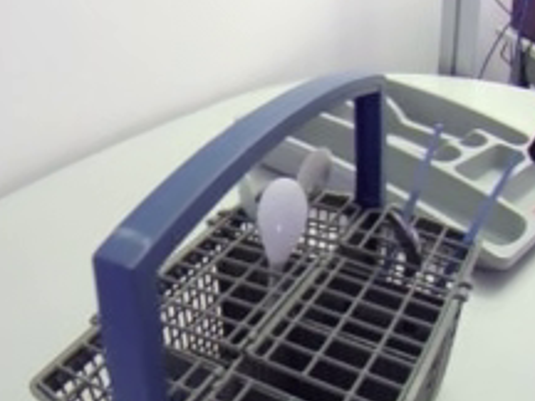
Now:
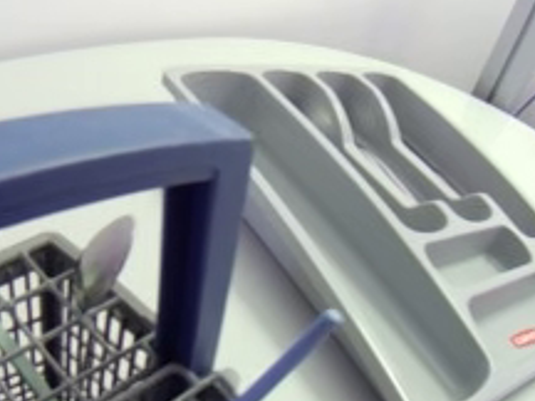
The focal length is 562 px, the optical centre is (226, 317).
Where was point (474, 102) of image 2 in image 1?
[443, 78]
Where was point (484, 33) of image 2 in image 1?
[427, 23]
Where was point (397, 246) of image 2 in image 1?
[436, 172]
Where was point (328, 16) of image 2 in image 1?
[309, 52]
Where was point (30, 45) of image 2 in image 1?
[109, 135]
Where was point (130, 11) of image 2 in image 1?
[171, 90]
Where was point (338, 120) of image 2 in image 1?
hidden
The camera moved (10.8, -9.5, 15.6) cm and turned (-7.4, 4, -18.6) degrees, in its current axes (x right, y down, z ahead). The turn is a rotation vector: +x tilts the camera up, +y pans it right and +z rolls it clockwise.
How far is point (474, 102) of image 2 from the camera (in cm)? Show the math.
In image 1: (443, 78)
Lens distortion: too large to triangulate
Depth by eye ~ 74.4 cm
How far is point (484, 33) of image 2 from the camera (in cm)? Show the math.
In image 1: (427, 23)
Lens distortion: too large to triangulate
Depth by eye ~ 101.9 cm
